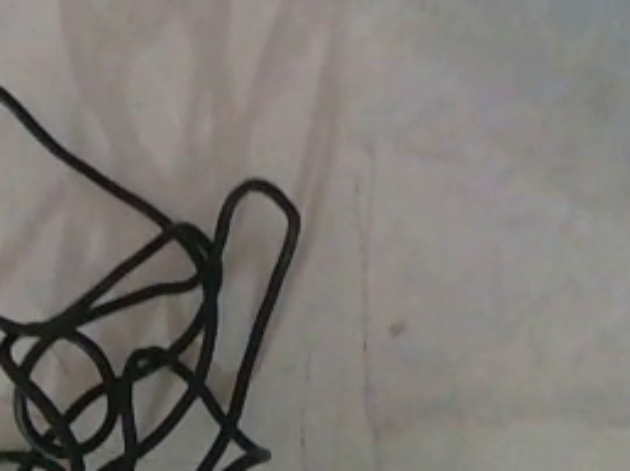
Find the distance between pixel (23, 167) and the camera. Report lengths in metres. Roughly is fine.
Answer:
0.14m
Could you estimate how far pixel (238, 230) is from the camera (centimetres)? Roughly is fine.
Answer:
14cm
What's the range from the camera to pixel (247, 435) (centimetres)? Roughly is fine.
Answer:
14cm
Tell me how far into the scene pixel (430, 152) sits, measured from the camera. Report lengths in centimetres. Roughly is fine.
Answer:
15cm
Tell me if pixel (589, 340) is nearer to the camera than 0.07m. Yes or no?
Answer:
no
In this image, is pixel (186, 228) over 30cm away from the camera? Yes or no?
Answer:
no
